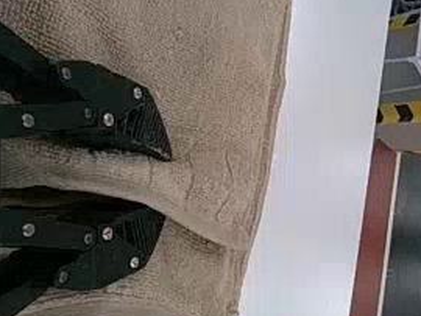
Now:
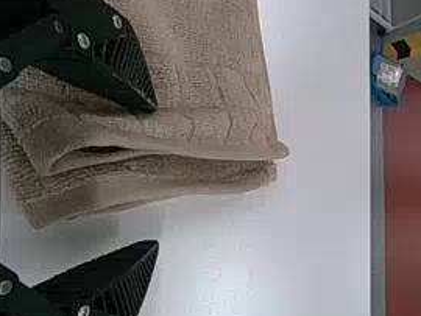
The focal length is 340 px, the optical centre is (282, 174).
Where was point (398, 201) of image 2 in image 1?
hidden
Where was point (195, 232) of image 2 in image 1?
out of view
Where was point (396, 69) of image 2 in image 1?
hidden
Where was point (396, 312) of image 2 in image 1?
out of view
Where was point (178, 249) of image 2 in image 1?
out of view
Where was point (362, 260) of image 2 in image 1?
out of view
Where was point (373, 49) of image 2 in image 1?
hidden
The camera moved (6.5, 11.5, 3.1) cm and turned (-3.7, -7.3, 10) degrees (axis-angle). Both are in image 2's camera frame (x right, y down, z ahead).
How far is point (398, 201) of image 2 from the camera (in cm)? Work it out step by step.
Match in image 1: hidden, so can't triangulate
Estimated depth: about 227.0 cm
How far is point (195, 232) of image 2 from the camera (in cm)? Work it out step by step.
Match in image 1: out of view, so can't triangulate
Estimated depth: about 23.3 cm
